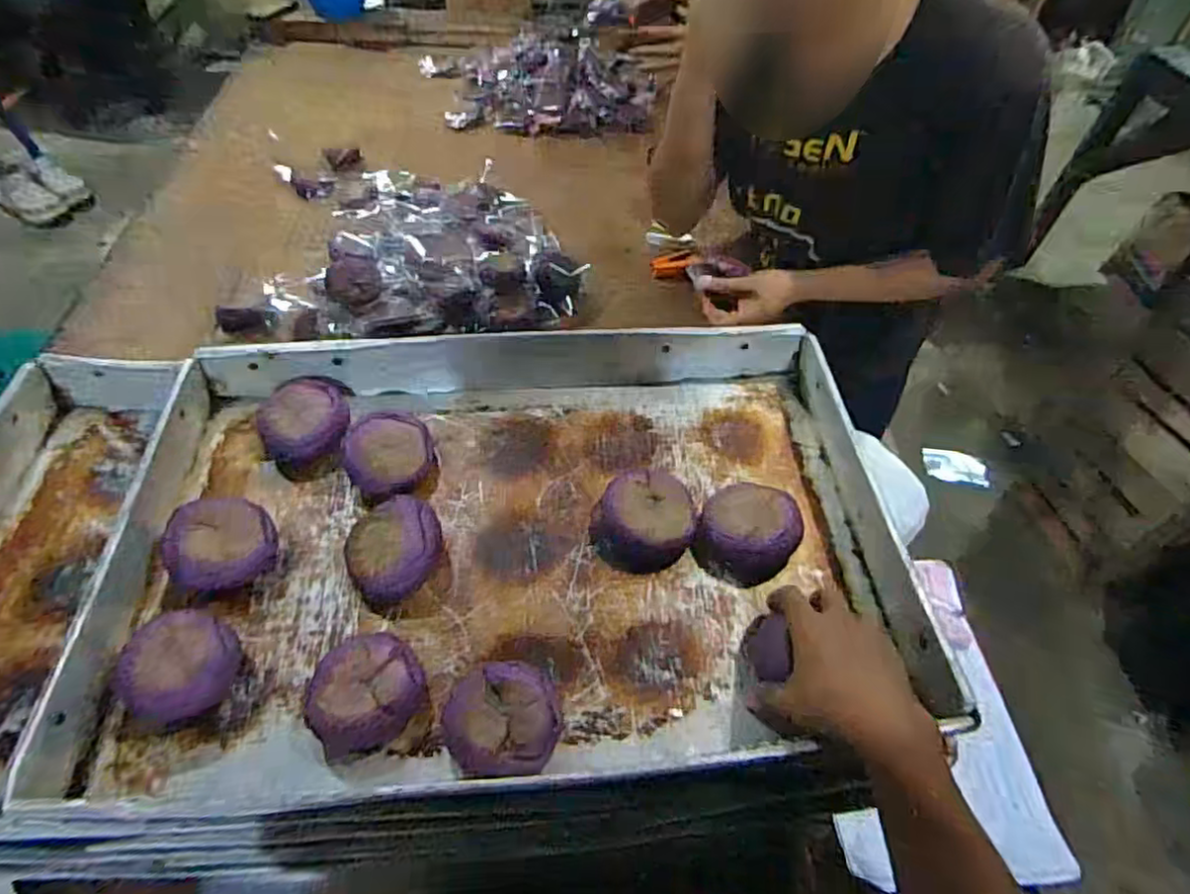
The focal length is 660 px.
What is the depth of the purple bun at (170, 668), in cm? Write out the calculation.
Edge pixels: (114, 668), (241, 668)
True size ~ 9.2 cm
Size in the image = 241 - 114 = 127 px
Depth = focal length * true size / size in the image = 660 * 9.2 / 127 = 47.8 cm
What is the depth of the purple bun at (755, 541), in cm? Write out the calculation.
Edge pixels: (693, 535), (803, 534)
True size ~ 9.4 cm
Size in the image = sqrt((803 - 693)**2 + (535 - 534)**2) = 110 px
Depth = focal length * true size / size in the image = 660 * 9.4 / 110 = 56.4 cm
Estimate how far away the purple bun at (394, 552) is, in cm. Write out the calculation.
Edge pixels: (350, 579), (439, 520)
True size ~ 8.9 cm
Size in the image = sqrt((439 - 350)**2 + (579 - 520)**2) = 107 px
Depth = focal length * true size / size in the image = 660 * 8.9 / 107 = 54.9 cm
